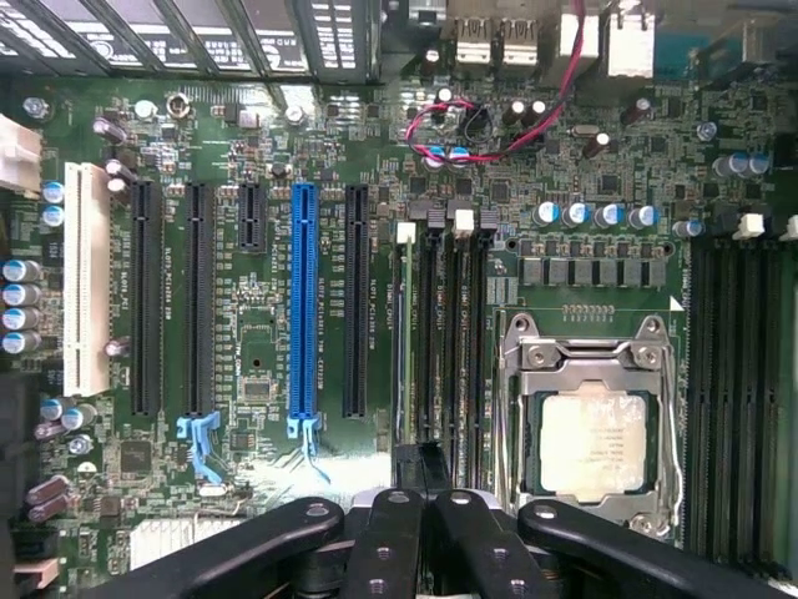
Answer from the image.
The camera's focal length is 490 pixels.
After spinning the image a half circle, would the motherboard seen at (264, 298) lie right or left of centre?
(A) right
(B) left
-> (A) right
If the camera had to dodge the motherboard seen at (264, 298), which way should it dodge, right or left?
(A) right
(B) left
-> (A) right
